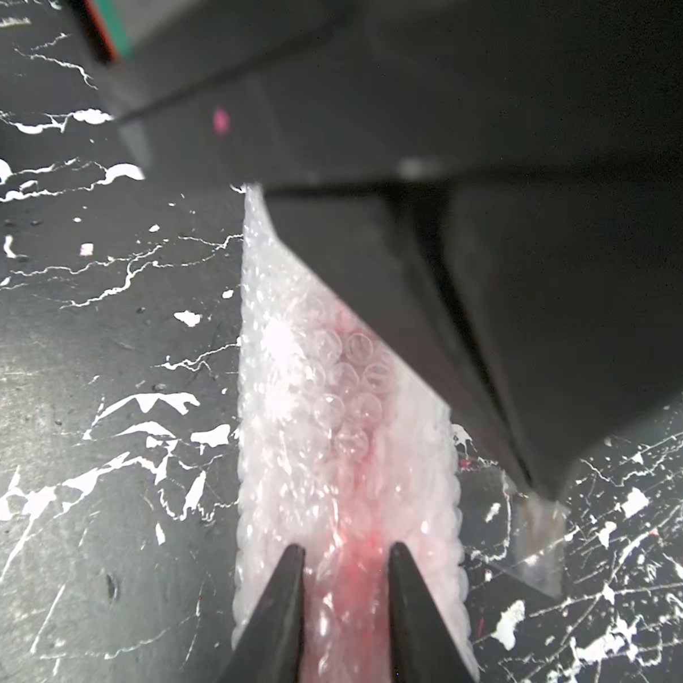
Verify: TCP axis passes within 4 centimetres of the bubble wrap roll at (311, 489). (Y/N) Y.
